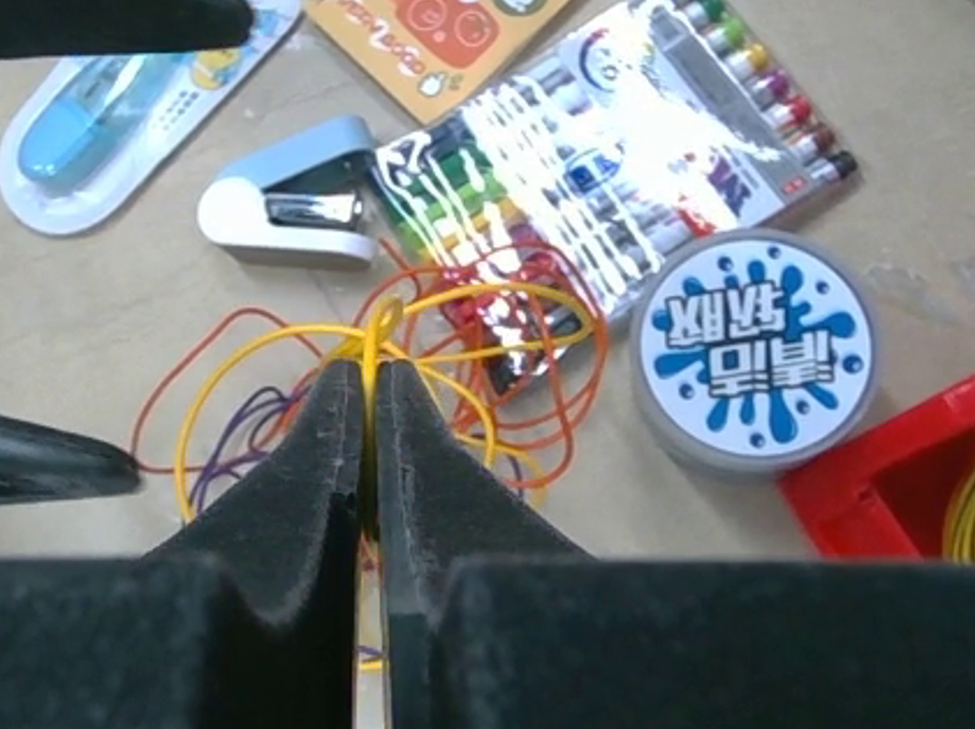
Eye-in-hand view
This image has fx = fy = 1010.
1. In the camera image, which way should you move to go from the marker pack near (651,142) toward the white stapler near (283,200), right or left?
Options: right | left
left
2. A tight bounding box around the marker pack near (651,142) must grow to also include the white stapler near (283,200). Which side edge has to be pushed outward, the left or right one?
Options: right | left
left
